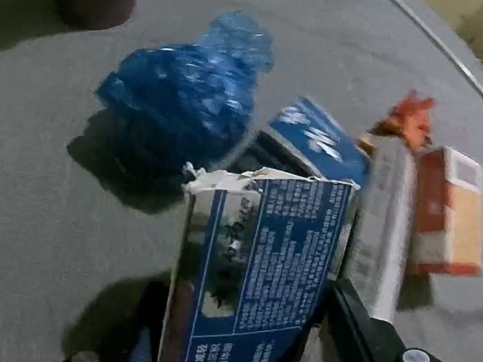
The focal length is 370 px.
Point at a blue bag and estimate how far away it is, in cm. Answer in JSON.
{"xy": [180, 105], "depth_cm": 15.5}
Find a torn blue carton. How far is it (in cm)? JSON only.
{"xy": [253, 299], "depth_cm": 9.2}
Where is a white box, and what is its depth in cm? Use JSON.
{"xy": [386, 226], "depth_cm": 18.8}
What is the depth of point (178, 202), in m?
0.20
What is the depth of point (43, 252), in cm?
15.3
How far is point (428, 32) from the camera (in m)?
0.52
